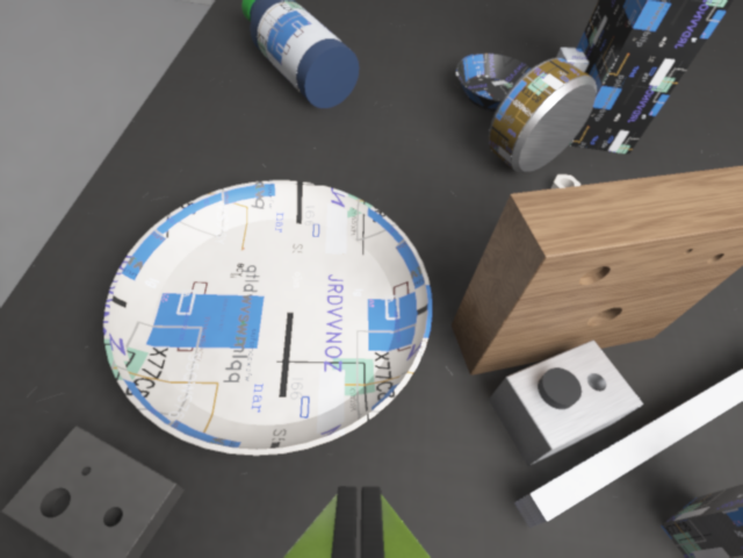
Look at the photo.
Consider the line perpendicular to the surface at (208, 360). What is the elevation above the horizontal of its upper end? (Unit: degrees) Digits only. 90
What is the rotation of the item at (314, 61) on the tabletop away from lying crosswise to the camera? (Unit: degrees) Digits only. 55
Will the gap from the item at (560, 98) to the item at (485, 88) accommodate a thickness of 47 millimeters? no
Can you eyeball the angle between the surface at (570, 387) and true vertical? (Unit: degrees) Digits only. 90
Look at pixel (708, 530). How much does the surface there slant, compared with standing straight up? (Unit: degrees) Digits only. 0
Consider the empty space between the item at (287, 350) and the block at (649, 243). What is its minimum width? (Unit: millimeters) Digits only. 17
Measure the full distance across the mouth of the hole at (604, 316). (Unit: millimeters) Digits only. 20
